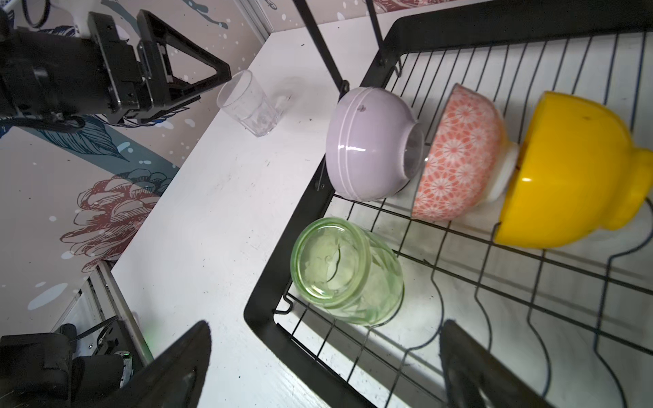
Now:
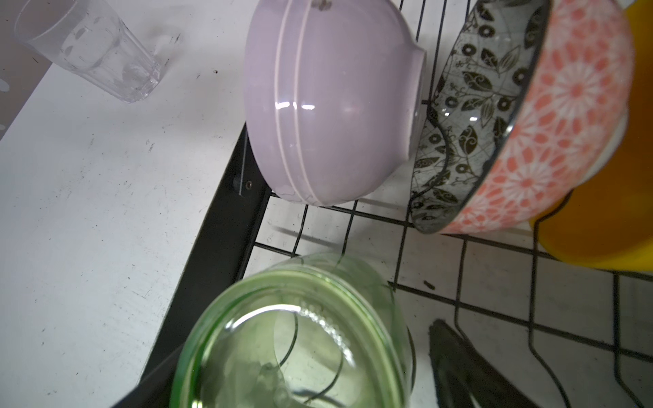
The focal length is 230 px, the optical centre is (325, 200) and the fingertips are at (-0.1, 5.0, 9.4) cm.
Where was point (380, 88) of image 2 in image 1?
[387, 142]
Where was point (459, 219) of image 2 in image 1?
[417, 205]
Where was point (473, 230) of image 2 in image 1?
[430, 214]
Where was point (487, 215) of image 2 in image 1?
[430, 204]
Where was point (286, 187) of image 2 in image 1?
[341, 188]
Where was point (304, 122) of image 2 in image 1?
[350, 156]
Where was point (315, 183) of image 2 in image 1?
[355, 187]
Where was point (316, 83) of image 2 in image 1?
[357, 139]
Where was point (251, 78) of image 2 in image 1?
[331, 136]
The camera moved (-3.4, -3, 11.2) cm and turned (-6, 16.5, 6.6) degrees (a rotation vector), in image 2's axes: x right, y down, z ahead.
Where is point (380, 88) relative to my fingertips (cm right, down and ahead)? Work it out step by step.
Match in image 1: (387, 142)
Lens distortion: small
With the camera's turn undone = (387, 142) rotated by (6, -16.5, -6.6) degrees = (312, 115)
Disparity in x = 312 - 380 = -68 px
Pixels from centre = 312 - 325 = -13 px
Depth = (focal length · move right - pixels from centre · move ahead) / disparity = (230 · (-3.4) - (-13) · 11.2) / (-68) = (-782 - (-145.6)) / (-68) = -636.4 / (-68) = 9.4 cm
Right of the camera ≈ 2.2 cm
Down from the camera ≈ -4.3 cm
From the fingertips = (right, down, depth) - fingertips = (2.2, -4.3, 9.4) - (-0.1, 5.0, 9.4) = (2.3, -9.3, 0.0) cm
Is that point where the fingertips would close? no
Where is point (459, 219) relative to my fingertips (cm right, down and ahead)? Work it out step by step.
Match in image 1: (417, 205)
Lens distortion: small
With the camera's turn undone = (417, 205) rotated by (6, -16.5, -6.6) degrees = (345, 175)
Disparity in x = 345 - 459 = -114 px
Pixels from centre = 345 - 325 = 20 px
Depth = (focal length · move right - pixels from centre · move ahead) / disparity = (230 · (-3.4) - 20 · 11.2) / (-114) = (-782 - 224) / (-114) = -1006 / (-114) = 8.8 cm
Right of the camera = (x - centre x) · depth / focal length = (459 - 325) · 8.8 / 230 = 5.1 cm
Down from the camera = (y - centre y) · depth / focal length = (219 - 200) · 8.8 / 230 = 0.7 cm
From the fingertips = (right, down, depth) - fingertips = (5.1, 0.7, 8.8) - (-0.1, 5.0, 9.4) = (5.2, -4.3, -0.6) cm
Is that point where the fingertips would close? no
